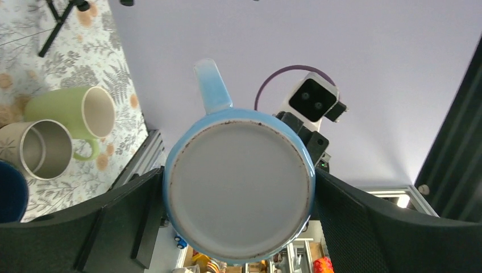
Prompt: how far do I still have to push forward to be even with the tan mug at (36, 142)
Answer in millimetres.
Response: It's 132 millimetres.

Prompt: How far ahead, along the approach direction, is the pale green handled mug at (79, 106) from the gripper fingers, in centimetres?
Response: I'd say 17.3 centimetres.

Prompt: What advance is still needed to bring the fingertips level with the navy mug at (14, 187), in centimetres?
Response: The navy mug at (14, 187): 5.0 centimetres.

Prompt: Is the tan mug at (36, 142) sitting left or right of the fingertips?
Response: I'd say left.

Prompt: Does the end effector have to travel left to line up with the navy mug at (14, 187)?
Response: yes

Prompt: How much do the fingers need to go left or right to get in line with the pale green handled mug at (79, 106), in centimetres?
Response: For the pale green handled mug at (79, 106): 22.8 centimetres left.

